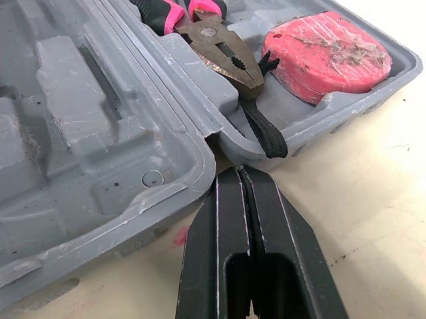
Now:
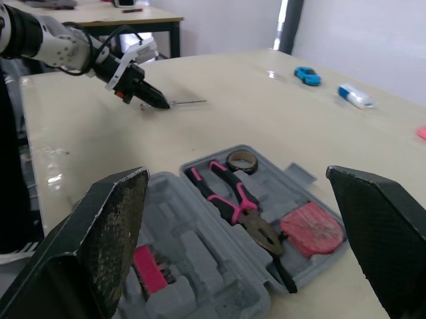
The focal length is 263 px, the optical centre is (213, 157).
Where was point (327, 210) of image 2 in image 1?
[362, 26]
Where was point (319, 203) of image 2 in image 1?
[345, 15]
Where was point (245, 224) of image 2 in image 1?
[189, 36]
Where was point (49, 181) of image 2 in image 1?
out of view
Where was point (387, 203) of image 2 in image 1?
on the gripper
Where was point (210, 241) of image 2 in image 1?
[104, 58]
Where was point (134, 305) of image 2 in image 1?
out of view
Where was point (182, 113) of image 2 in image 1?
out of view
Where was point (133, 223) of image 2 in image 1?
on the gripper
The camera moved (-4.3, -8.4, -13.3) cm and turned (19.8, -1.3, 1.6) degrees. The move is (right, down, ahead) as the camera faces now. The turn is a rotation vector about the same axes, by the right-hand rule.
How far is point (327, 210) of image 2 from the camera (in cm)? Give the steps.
Same point in image 1: (362, 26)
Lens distortion: small
Without the rotation = (362, 26) rotated by (-19.8, 1.3, -1.6) degrees = (352, 122)
Parallax in y = 122 − 210 = -88 px
Pixels from centre = 122 − 157 = -35 px
Depth = (focal length × move down − pixels from centre × move ahead) / parallax = (263 × (-8.4) − (-35) × (-13.3)) / (-88) = (-2209.2 − 465.5) / (-88) = -2674.7 / (-88) = 30.4 cm
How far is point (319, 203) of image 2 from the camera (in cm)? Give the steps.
Same point in image 1: (345, 15)
Lens distortion: small
Without the rotation = (345, 15) rotated by (-19.8, 1.3, -1.6) degrees = (335, 113)
Parallax in y = 113 − 203 = -90 px
Pixels from centre = 113 − 157 = -44 px
Depth = (focal length × move down − pixels from centre × move ahead) / parallax = (263 × (-8.4) − (-44) × (-13.3)) / (-90) = (-2209.2 − 585.2) / (-90) = -2794.4 / (-90) = 31.0 cm
